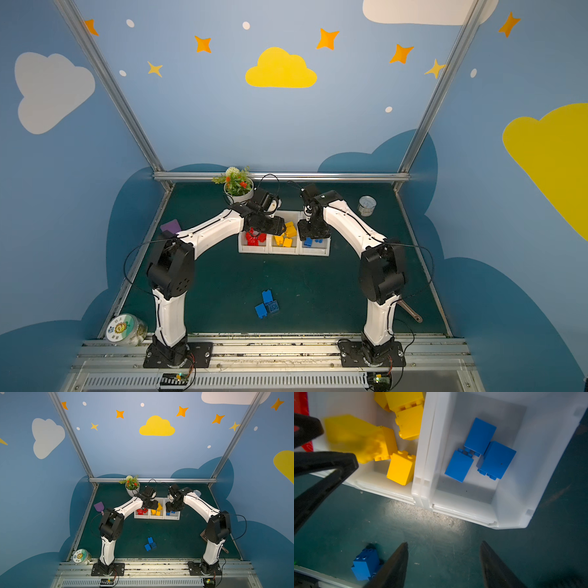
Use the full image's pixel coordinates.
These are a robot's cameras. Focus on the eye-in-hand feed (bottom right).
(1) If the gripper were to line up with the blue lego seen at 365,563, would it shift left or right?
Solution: left
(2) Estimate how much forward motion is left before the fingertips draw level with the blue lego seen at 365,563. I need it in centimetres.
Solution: approx. 7.9 centimetres
